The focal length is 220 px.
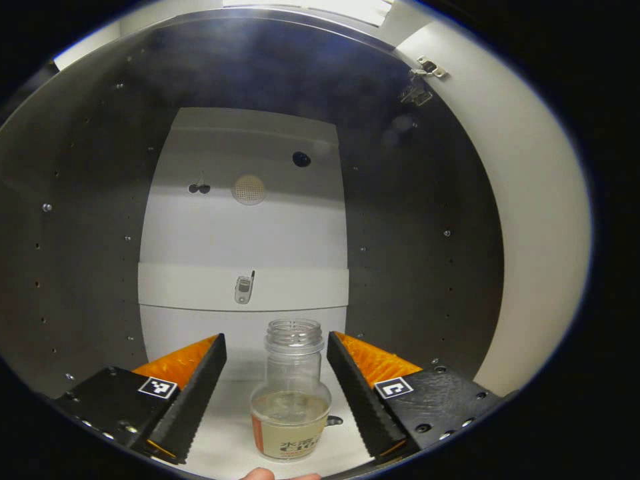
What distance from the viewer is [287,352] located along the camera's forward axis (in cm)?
10.8

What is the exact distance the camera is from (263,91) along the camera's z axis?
28.0 centimetres

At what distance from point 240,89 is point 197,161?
6.72 inches

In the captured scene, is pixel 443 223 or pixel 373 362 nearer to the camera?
pixel 373 362

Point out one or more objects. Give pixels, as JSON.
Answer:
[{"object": "uncapped bottle", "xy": [292, 400]}, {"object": "white cabinet shelf", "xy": [231, 436]}]

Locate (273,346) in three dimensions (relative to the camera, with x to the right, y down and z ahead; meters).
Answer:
(-0.025, 0.073, 0.112)

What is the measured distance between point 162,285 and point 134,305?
59 millimetres

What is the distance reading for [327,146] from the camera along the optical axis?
37.9 cm

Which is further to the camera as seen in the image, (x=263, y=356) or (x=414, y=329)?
(x=263, y=356)

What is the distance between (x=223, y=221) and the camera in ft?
0.945

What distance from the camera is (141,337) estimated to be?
205 mm

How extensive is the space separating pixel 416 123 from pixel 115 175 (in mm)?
359

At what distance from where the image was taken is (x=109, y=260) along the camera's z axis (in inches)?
5.79

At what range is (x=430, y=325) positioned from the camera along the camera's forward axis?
0.626ft

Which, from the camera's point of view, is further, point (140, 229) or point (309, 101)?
point (309, 101)

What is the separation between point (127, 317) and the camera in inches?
6.96

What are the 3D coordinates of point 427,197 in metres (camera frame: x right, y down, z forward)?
(0.120, -0.052, 0.212)

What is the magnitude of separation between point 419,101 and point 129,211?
40.0cm
